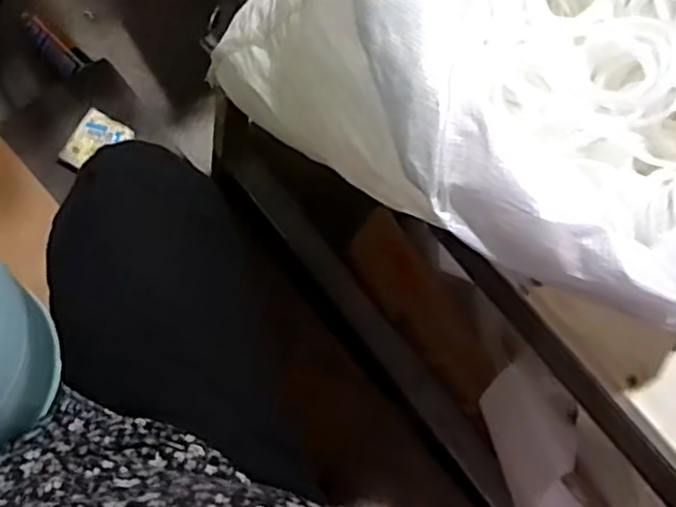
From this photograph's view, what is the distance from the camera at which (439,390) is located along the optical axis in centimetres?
99.4

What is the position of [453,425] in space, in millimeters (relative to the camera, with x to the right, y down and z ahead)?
(137, 217, 988)

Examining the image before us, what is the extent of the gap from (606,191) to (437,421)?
1.930ft

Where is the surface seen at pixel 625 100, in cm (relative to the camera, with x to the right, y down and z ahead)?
(18.6, -10.6, 50.1)

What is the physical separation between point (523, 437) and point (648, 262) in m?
0.39

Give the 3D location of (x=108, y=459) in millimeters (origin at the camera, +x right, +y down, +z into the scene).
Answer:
(-148, 129, 437)

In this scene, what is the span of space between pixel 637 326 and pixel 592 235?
0.24 meters

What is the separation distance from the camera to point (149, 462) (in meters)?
0.46

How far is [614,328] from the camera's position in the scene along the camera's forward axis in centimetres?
60.4

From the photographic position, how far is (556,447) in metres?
0.77

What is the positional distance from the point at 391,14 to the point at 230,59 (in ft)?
0.71

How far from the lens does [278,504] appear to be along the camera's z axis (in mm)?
336

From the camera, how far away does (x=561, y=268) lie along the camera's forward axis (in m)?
0.41

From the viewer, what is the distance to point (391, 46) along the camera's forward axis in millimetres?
394

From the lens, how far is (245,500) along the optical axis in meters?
0.33

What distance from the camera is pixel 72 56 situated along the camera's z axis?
1148 millimetres
